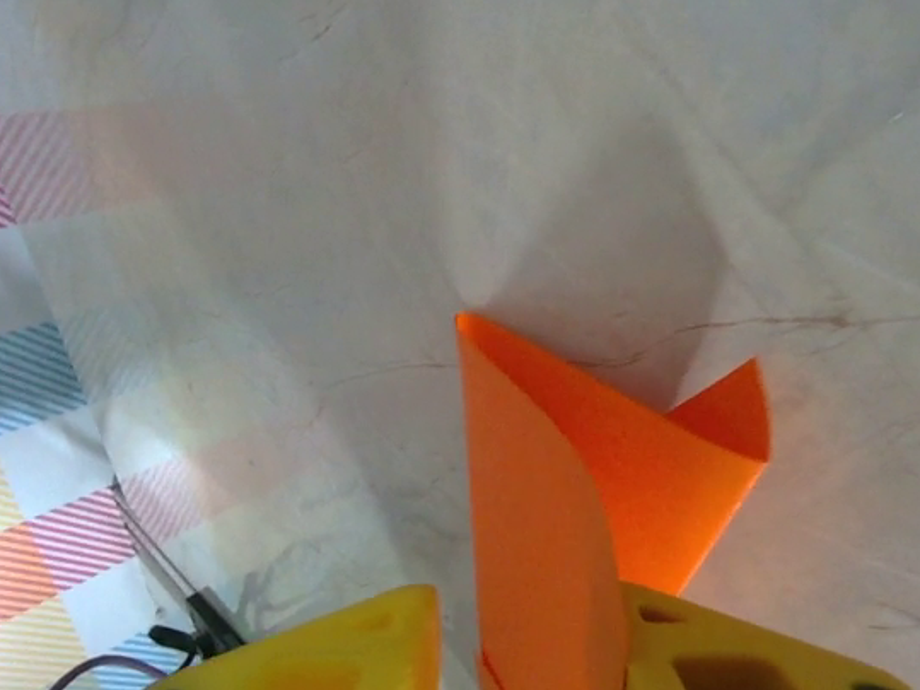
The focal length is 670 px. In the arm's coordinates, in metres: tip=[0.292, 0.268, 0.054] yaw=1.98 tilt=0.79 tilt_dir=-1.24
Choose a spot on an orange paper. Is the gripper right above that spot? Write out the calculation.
Orange paper: pixel (652, 502)
Spot straight below the gripper: (646, 521)
Gap right in the picture ≈ 0.000 m
Gap up in the picture ≈ 0.003 m
Picture right, in the arm's axes = (cos(yaw), sin(yaw)) = (cos(1.98), sin(1.98)) = (-0.398, 0.917)
Picture up, in the arm's axes = (-sin(yaw), cos(yaw)) = (-0.917, -0.398)
Move = gap right · picture right + gap up · picture up = 0.000 · (-0.398, 0.917) + 0.003 · (-0.917, -0.398) = (-0.003, -0.001) m
Goal = tip + move = (0.292, 0.268) + (-0.003, -0.001) = (0.289, 0.267) m
Length of the move = √((-0.003)² + (-0.001)²) = 0.003 m
Lined up (within 0.02 m)? 0.003 < 0.02, so yes
